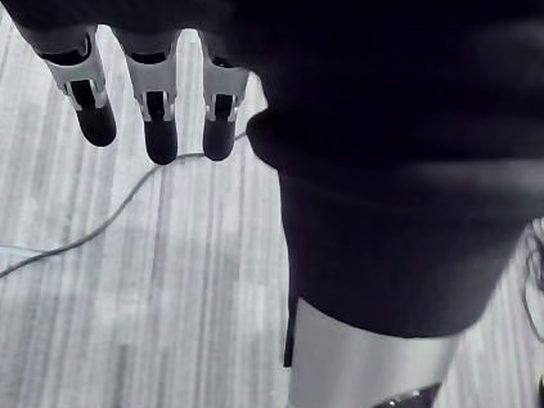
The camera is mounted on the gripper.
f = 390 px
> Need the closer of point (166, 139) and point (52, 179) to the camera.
Point (166, 139).
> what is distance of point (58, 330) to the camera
Approx. 576 millimeters.
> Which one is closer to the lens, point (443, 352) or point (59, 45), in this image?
Point (443, 352).
